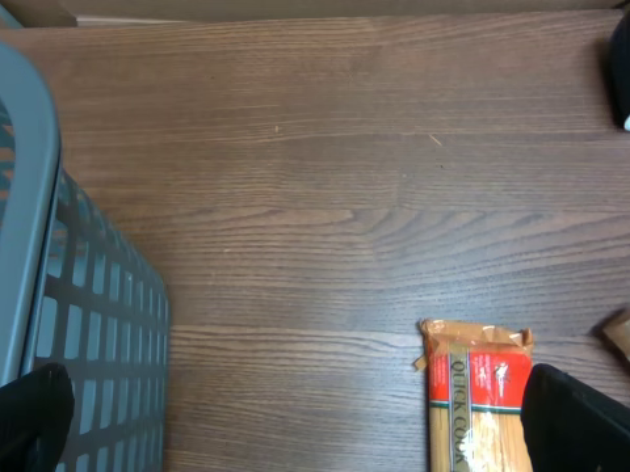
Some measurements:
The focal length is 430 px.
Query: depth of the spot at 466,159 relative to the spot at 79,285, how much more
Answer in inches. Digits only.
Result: 9
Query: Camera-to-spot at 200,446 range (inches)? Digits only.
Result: 15
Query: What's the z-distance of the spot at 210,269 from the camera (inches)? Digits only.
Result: 17
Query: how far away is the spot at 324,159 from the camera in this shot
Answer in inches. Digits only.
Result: 18
